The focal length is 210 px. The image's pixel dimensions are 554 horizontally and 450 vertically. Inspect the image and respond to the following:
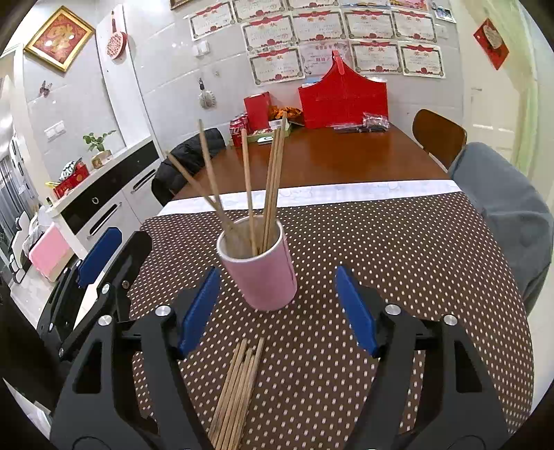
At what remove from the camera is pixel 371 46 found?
0.78m

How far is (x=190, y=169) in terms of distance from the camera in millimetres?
841

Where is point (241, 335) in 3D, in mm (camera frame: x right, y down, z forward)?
(-49, 163, 249)

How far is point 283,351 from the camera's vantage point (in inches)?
8.74

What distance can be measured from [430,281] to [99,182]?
4.629 feet

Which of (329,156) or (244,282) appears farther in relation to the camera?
(329,156)

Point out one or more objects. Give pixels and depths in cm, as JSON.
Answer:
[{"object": "brown dotted cloth", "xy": [381, 242], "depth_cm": 32.4}, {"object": "red gift bag", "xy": [342, 100], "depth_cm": 83.5}]

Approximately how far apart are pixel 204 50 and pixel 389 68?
103.6 centimetres

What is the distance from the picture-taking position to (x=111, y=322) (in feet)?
0.20

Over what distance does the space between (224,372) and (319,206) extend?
13.83 inches

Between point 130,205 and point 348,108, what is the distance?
1.35 meters

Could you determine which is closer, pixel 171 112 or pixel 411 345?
pixel 411 345

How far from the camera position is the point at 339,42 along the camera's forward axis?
0.81m

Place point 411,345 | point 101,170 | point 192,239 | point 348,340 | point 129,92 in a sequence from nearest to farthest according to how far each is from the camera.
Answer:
point 411,345, point 348,340, point 192,239, point 101,170, point 129,92

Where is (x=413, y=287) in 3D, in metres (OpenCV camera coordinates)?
(0.189, 0.104, 0.243)

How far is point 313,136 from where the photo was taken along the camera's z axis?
833 mm

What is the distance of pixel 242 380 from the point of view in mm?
192

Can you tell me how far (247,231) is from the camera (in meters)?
0.28
